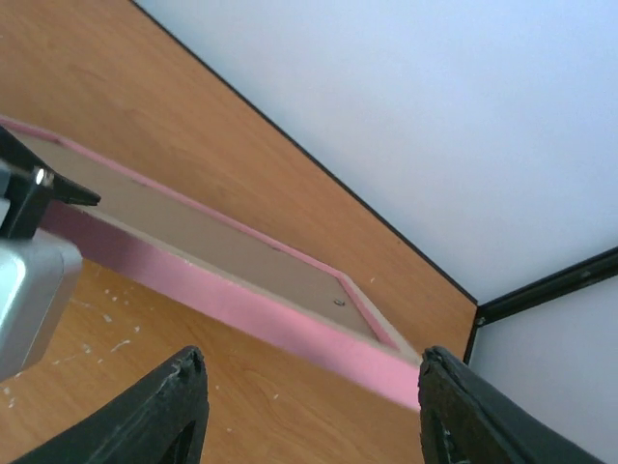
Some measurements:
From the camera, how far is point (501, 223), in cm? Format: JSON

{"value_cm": 64.3}

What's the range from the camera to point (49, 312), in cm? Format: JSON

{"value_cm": 10.6}

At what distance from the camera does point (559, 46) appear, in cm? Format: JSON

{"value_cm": 46.4}

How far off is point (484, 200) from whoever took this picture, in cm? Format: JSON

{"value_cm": 63.1}

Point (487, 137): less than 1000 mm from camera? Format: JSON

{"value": true}

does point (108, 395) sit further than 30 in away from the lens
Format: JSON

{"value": false}

